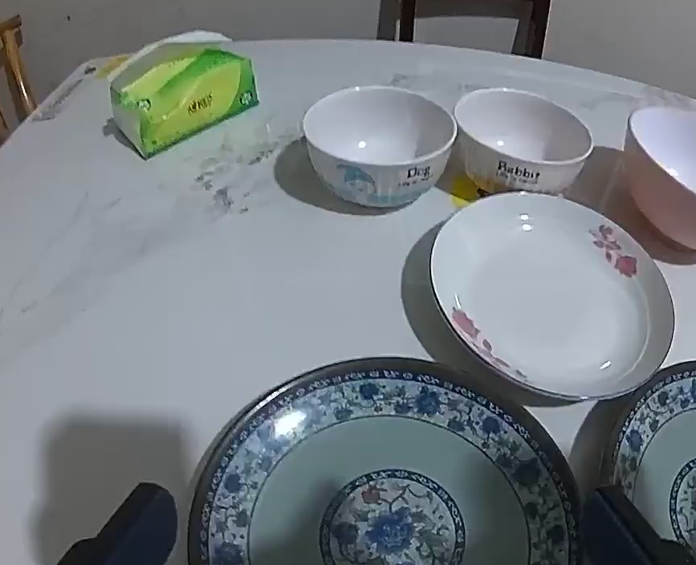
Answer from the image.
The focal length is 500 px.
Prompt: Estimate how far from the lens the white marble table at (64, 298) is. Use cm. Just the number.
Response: 34.2

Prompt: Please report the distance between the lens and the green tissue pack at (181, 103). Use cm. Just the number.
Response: 43.5

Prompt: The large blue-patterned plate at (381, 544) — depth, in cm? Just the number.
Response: 22.1

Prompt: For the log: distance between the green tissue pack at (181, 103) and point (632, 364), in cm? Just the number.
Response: 43.9

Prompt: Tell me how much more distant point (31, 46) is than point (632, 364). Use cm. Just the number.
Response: 83.2

